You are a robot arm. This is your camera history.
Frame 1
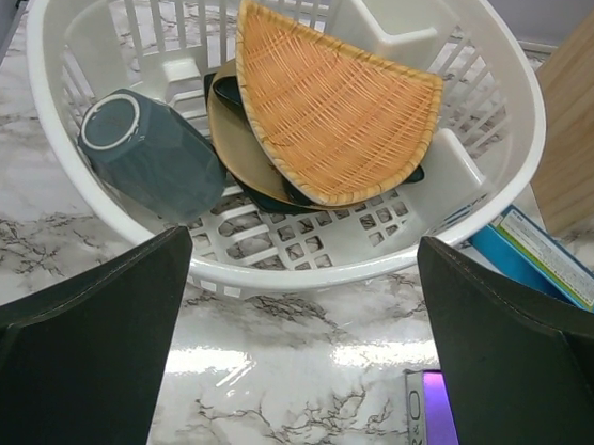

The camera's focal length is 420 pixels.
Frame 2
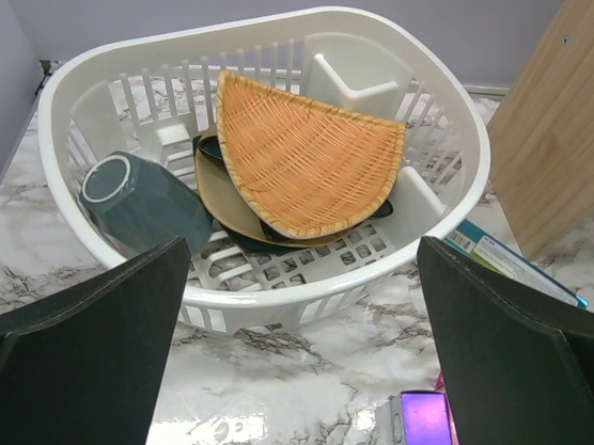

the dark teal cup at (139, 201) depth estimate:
0.349 m
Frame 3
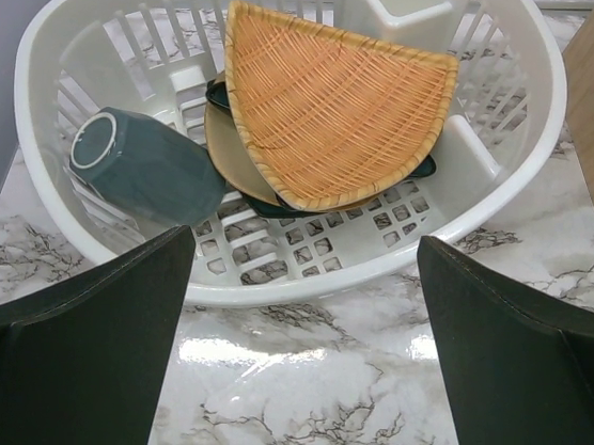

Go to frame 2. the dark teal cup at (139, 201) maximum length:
0.127 m
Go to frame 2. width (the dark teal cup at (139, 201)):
0.077 m
